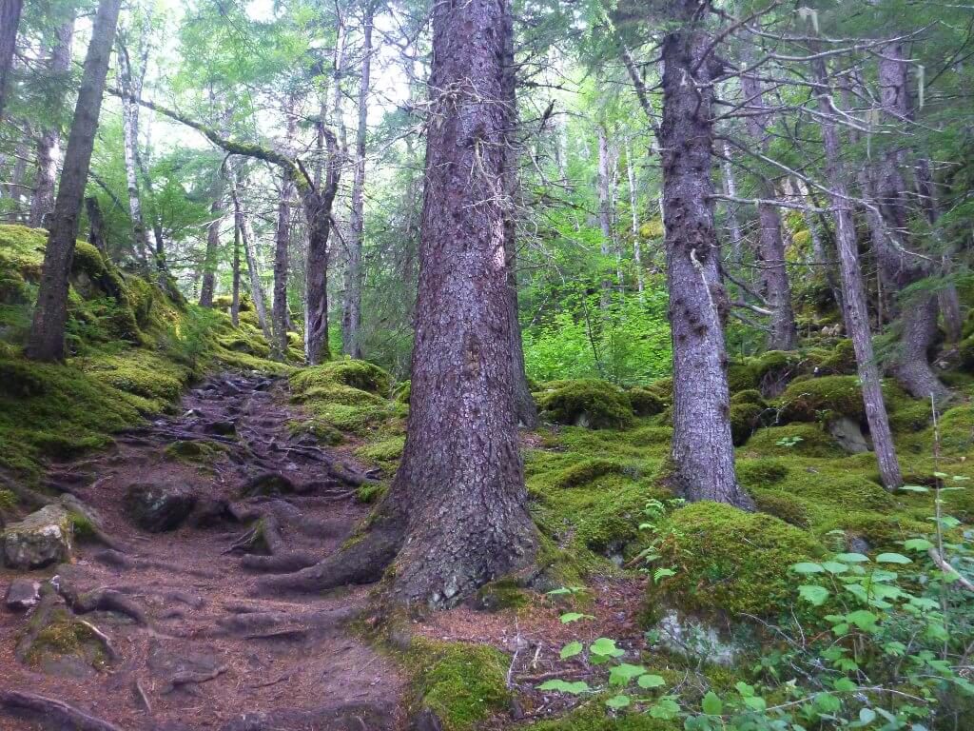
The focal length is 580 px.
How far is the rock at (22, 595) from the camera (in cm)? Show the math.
Opposite edges: (4, 596), (40, 595)
Physical size ≈ 23.3 cm
Apparent size = √((40 - 4)² + (596 - 595)²) = 36 px
Distance from the camera = focal length × physical size / apparent size = 580 × 23.3 / 36 = 375.4 cm
